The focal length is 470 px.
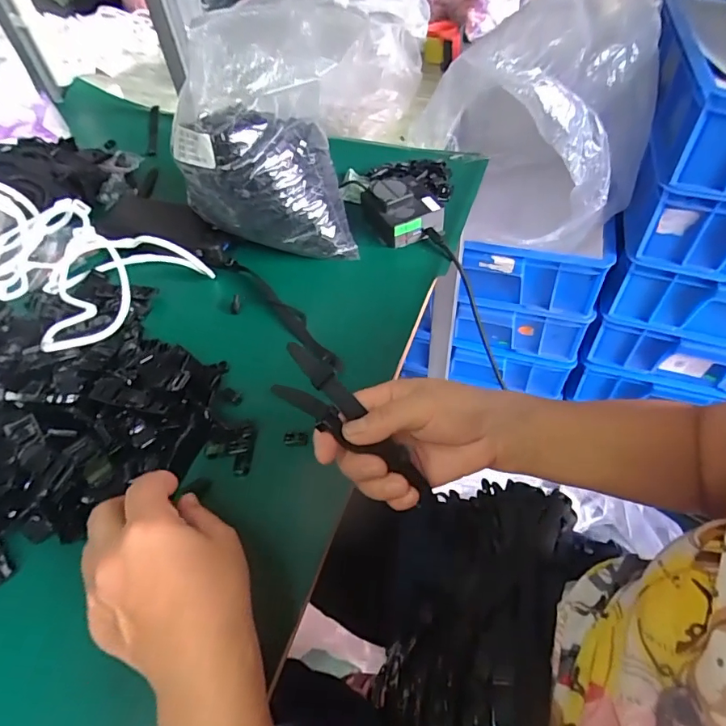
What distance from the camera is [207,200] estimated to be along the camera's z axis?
473 mm

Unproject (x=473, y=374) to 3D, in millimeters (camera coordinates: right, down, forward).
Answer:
(267, 21, 1112)

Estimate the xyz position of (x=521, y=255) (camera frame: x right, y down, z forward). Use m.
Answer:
(0.279, -0.191, 0.786)

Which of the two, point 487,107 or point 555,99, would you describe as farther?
point 487,107

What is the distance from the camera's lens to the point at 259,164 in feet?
1.42

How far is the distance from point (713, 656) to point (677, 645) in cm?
2.7

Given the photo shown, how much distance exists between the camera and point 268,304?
47.8 cm

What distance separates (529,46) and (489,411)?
0.86 metres

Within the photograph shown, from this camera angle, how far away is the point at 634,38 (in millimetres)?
641

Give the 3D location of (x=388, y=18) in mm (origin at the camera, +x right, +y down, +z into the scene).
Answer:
(53, -703, 893)

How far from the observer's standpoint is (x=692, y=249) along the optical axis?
0.69m

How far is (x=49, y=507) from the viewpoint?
351 mm

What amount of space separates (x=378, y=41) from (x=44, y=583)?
0.94 meters

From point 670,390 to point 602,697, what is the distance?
0.82 meters

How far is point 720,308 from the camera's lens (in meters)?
0.75

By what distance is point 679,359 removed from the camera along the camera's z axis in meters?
0.88

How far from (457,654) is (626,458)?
183 mm

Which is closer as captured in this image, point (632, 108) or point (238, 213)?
point (238, 213)

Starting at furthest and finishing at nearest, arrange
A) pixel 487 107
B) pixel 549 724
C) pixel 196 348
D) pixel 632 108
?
pixel 487 107 > pixel 632 108 > pixel 196 348 > pixel 549 724

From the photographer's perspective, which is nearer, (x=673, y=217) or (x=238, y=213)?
(x=238, y=213)

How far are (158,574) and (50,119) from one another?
0.74 m

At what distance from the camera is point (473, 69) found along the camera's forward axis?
628 millimetres

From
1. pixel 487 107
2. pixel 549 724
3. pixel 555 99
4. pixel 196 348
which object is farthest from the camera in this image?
pixel 487 107
